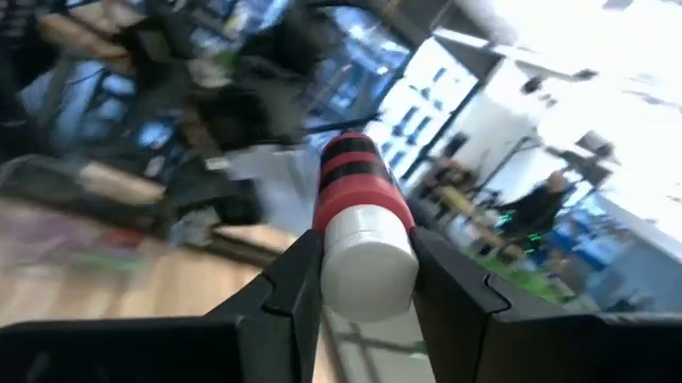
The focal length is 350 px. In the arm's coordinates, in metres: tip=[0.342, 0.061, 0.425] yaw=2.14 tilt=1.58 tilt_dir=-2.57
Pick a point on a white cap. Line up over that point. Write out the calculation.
White cap: at (356, 218)
Spot straight below the gripper: (372, 248)
Error right in the image: about -0.013 m
Error up in the image: about -0.009 m (measured parallel to the ground, though from here the point appears above the landing spot)
Image right, in the arm's axes = (cos(yaw), sin(yaw)) = (cos(2.14), sin(2.14)) = (-0.539, 0.842)
Image up, in the arm's axes = (-sin(yaw), cos(yaw)) = (-0.842, -0.539)
Move = error right * image right + error up * image up = -0.013 * (-0.539, 0.842) + (-0.009) * (-0.842, -0.539) = (0.015, -0.006) m
New position = tip + move = (0.342, 0.061) + (0.015, -0.006) = (0.357, 0.055) m
Distance to move = sqrt(0.015^2 + (-0.006)^2) = 0.016 m
Lined up before moving (within 0.02 m)? 0.016 < 0.02, so yes
